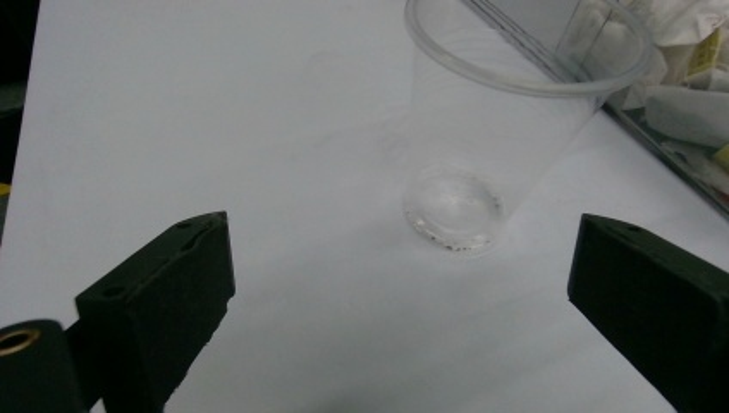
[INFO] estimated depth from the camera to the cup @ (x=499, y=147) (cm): 12.3
